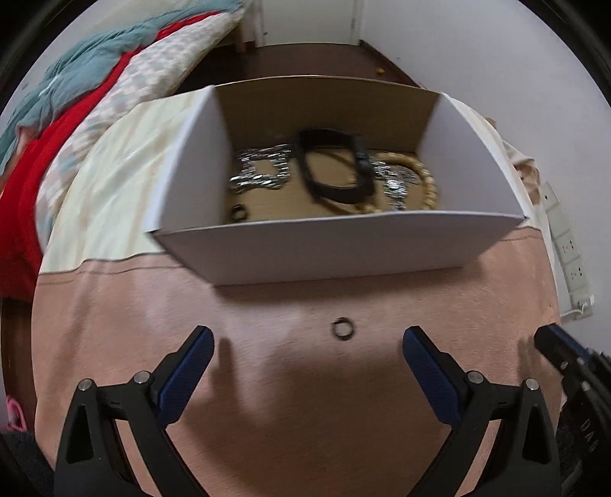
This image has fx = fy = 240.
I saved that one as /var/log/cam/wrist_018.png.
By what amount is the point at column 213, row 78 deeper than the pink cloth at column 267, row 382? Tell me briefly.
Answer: Looks like 100.0 cm.
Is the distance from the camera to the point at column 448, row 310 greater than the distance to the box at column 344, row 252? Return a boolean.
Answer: true
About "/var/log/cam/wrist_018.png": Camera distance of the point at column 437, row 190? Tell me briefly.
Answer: Approximately 16.6 cm.
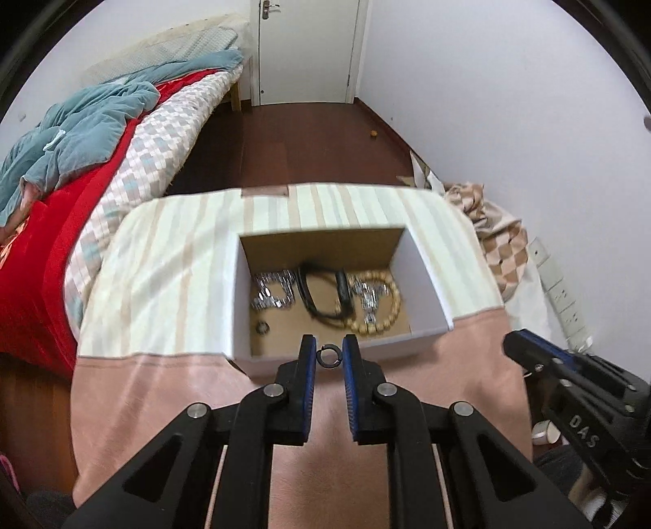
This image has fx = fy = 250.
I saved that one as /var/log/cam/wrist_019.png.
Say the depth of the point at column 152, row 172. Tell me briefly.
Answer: Looks like 40.6 cm.
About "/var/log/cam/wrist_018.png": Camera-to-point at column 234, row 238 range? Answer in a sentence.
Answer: The depth is 8.3 cm.
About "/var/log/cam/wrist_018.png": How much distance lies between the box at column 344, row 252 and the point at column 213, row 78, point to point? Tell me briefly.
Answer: Estimated: 169.8 cm.
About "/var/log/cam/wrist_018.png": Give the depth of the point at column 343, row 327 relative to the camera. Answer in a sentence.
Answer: It's 13.1 cm away.
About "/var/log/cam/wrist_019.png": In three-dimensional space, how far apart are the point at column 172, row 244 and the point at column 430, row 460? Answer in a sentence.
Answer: It's about 35.4 cm.
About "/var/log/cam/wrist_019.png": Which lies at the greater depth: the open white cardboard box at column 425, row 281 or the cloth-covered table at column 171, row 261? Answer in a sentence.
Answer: The cloth-covered table is deeper.
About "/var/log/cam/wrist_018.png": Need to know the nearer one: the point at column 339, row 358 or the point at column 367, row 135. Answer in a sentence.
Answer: It's the point at column 339, row 358.
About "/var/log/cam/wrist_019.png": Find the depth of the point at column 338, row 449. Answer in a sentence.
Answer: The point at column 338, row 449 sits about 18.8 cm away.
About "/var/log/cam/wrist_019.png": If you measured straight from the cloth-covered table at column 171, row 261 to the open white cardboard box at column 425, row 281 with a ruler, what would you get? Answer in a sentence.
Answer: The distance is about 30.0 cm.
